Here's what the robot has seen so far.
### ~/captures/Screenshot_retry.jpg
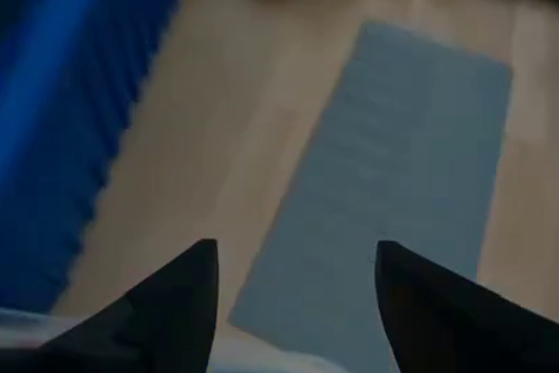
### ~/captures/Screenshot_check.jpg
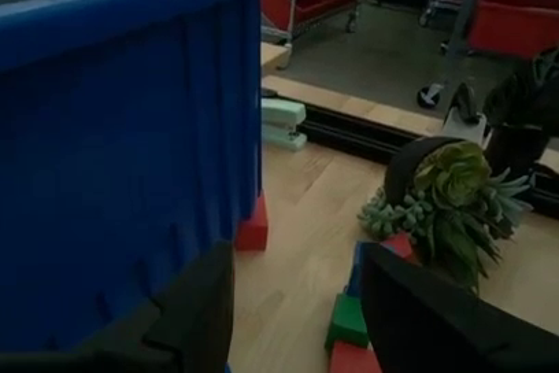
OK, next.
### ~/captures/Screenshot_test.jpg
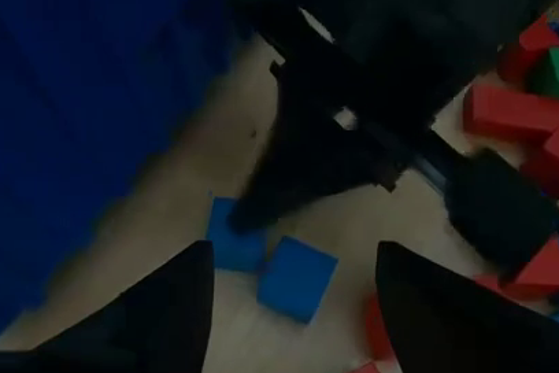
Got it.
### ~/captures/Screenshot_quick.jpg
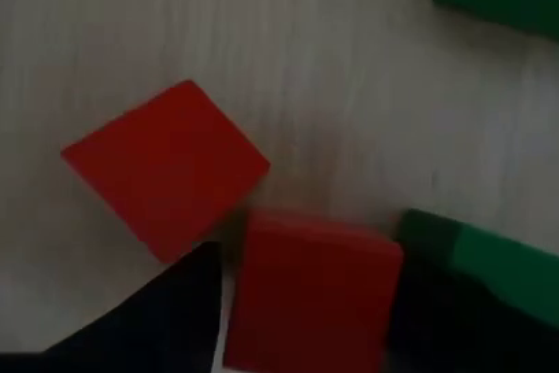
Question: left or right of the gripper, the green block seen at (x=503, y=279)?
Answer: Right.

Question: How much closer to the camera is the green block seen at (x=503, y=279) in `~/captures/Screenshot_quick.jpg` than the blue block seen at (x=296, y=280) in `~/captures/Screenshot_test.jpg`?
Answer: 13.4 cm.

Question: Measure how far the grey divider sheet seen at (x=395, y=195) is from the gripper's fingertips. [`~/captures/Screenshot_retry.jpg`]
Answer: 33.6 cm.

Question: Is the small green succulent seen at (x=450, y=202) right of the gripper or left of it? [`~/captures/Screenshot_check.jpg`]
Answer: Right.

